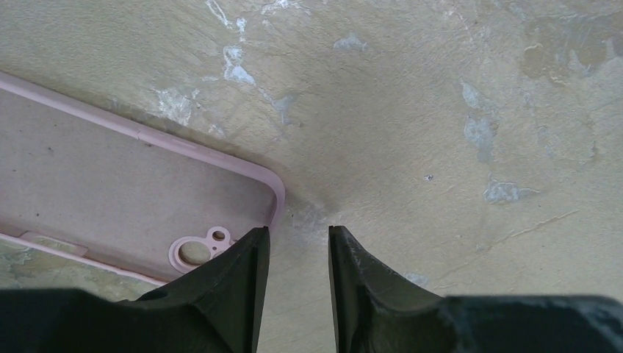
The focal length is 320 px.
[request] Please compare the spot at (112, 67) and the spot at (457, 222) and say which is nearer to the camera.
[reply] The spot at (112, 67)
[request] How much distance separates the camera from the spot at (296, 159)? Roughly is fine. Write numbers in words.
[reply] Six inches
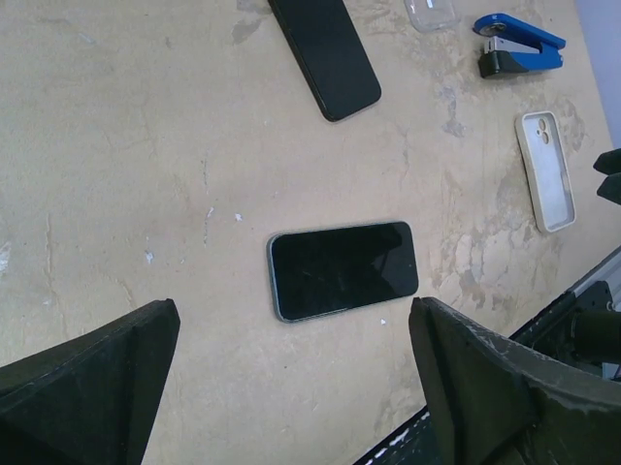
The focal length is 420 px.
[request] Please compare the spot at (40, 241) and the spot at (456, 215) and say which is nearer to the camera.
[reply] The spot at (40, 241)
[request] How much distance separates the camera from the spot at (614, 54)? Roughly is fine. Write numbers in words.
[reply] Twenty-five inches
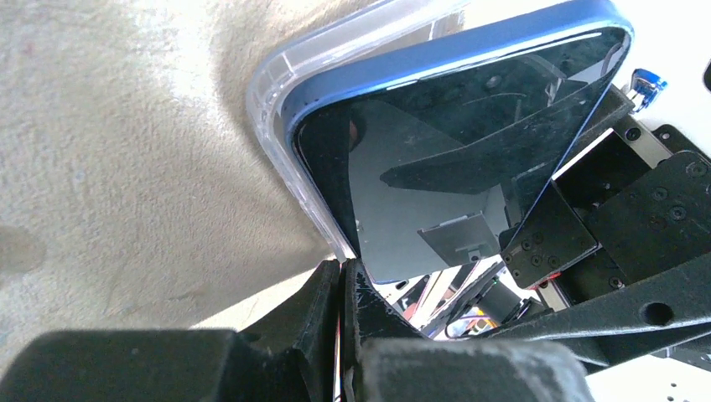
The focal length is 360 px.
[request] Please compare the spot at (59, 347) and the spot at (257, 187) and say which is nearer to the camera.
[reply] The spot at (59, 347)
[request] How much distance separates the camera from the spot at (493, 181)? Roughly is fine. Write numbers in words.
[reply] Five inches
